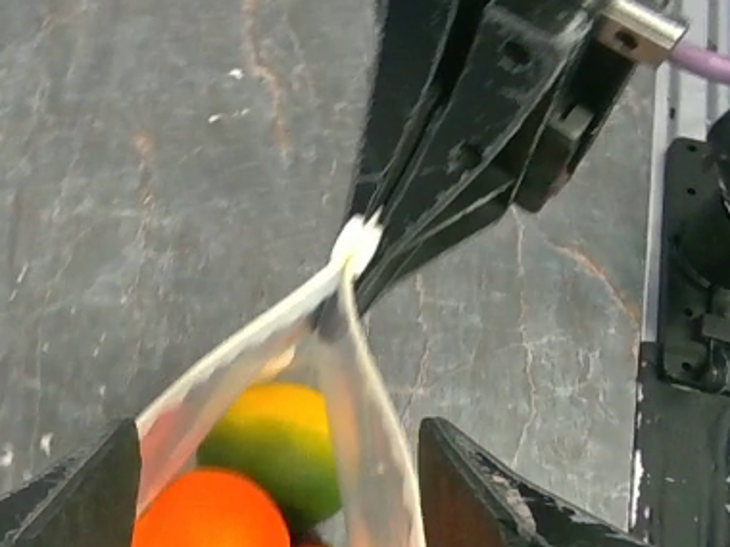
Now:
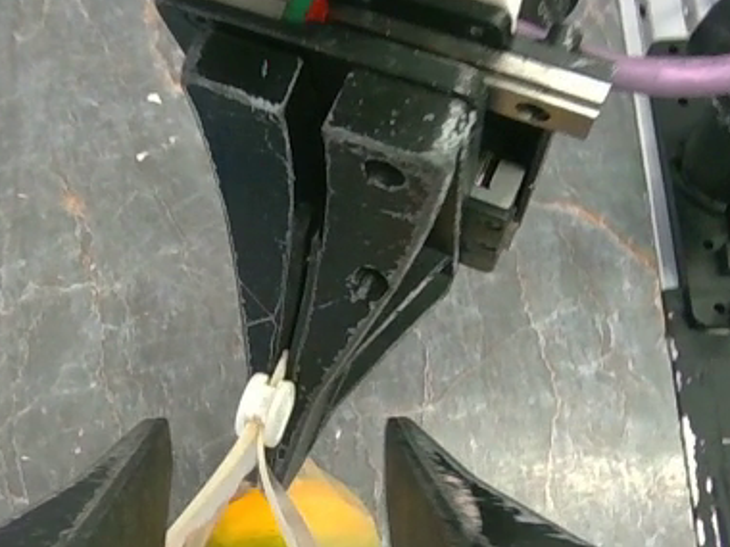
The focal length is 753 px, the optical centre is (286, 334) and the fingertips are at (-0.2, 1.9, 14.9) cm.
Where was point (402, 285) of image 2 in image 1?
[477, 183]
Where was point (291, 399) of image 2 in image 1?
[376, 244]
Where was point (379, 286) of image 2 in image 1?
[470, 162]
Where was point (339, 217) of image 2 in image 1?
[464, 93]
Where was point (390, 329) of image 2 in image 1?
[450, 230]
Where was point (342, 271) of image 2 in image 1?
[449, 143]
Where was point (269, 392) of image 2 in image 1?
[363, 232]
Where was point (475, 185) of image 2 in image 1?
[555, 116]
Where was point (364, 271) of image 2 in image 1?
[465, 146]
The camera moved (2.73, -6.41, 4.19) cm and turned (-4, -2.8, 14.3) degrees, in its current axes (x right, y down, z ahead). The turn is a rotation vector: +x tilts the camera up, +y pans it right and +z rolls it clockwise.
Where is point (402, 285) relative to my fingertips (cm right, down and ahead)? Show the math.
In image 1: (477, 183)
Lens distortion: small
With the camera's turn undone = (477, 183) rotated by (4, 2.8, -14.3) degrees = (469, 77)
Disparity in y = 77 - 285 = -208 px
Pixels from centre = 77 - 334 = -257 px
Depth = (focal length * move down - pixels from centre * move ahead) / disparity = (753 * (-6.41) - (-257) * 4.19) / (-208) = (-4826.73 - (-1076.83)) / (-208) = -3749.9 / (-208) = 18.0 cm
Right of the camera = (x - centre x) * depth / focal length = (402 - 286) * 18.0 / 753 = 2.8 cm
Down from the camera = (y - centre y) * depth / focal length = (285 - 334) * 18.0 / 753 = -1.2 cm
From the fingertips = (right, down, depth) - fingertips = (2.8, -1.2, 18.0) - (-0.2, 1.9, 14.9) = (3.0, -3.1, 3.1) cm
Between the fingers? no
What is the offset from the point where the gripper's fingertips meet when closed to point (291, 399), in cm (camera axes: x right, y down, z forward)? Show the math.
In image 1: (376, 244)
Lens distortion: small
With the camera's turn undone = (376, 244) rotated by (4, 2.8, -14.3) degrees = (382, 165)
Disparity in y = 165 - 399 = -234 px
Pixels from centre = 165 - 334 = -169 px
Depth = (focal length * move down - pixels from centre * move ahead) / disparity = (753 * (-6.41) - (-169) * 4.19) / (-234) = (-4826.73 - (-708.11)) / (-234) = -4118.62 / (-234) = 17.6 cm
Right of the camera = (x - centre x) * depth / focal length = (291 - 286) * 17.6 / 753 = 0.1 cm
Down from the camera = (y - centre y) * depth / focal length = (399 - 334) * 17.6 / 753 = 1.5 cm
From the fingertips = (right, down, depth) - fingertips = (0.1, 1.5, 17.6) - (-0.2, 1.9, 14.9) = (0.3, -0.4, 2.7) cm
Between the fingers? no
